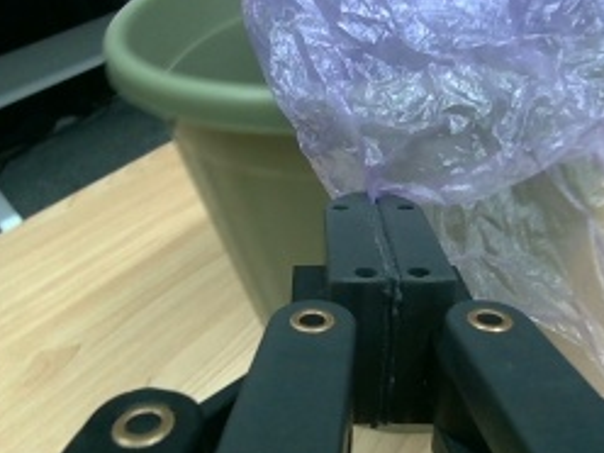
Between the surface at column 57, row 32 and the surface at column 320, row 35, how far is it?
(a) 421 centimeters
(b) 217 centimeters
(b)
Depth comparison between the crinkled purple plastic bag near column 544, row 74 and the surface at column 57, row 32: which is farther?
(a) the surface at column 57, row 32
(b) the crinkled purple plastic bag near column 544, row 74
(a)
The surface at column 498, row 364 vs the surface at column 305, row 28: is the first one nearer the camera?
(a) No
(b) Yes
(b)
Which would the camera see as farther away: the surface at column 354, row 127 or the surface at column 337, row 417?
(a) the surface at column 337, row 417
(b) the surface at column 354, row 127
(b)
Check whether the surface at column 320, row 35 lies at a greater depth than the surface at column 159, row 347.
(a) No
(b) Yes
(a)
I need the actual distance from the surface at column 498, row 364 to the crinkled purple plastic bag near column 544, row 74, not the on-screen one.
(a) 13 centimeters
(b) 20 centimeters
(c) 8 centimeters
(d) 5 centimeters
(c)
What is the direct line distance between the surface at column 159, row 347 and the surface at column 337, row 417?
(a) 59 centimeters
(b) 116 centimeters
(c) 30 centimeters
(c)
